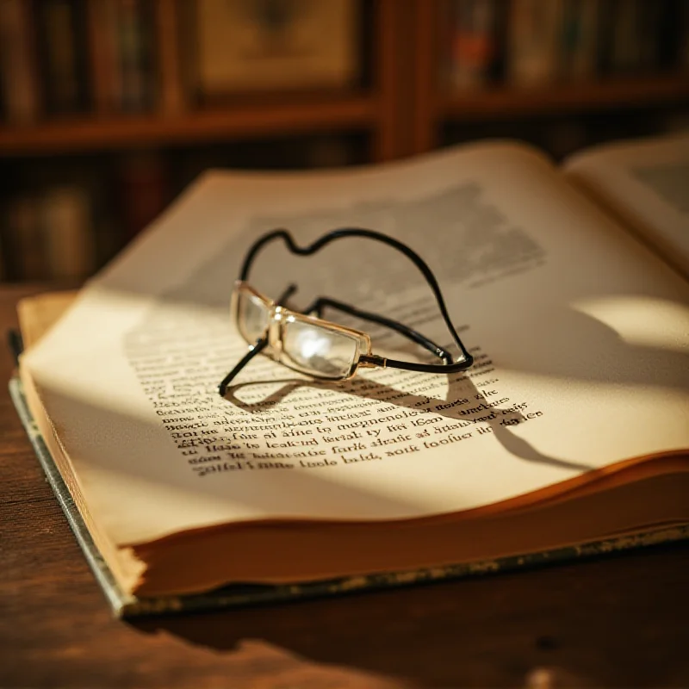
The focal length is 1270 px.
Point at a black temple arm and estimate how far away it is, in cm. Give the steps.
Position in the image: (381, 321)
Endpoints: (291, 285), (451, 356)
Size in the image = √((451 − 291)² + (356 − 285)²) = 175 px
Real size ≈ 11.3 cm
Distance from the camera = focal length × real size / size in the image = 1270 × 11.3 / 175 = 82.0 cm
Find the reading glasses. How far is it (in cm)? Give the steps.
Position in the image: (322, 334)
Endpoints: (231, 310), (460, 339)
Size in the image = √((460 − 231)² + (339 − 310)²) = 231 px
Real size ≈ 14.2 cm
Distance from the camera = focal length × real size / size in the image = 1270 × 14.2 / 231 = 78.1 cm
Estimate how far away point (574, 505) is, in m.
0.646
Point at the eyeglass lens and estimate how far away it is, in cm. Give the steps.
Position in the image: (318, 350)
Endpoints: (282, 336), (353, 363)
Size in the image = √((353 − 282)² + (363 − 336)²) = 76 px
Real size ≈ 4.6 cm
Distance from the camera = focal length × real size / size in the image = 1270 × 4.6 / 76 = 76.9 cm
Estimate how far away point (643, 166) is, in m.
0.947
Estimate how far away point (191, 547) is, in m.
0.616
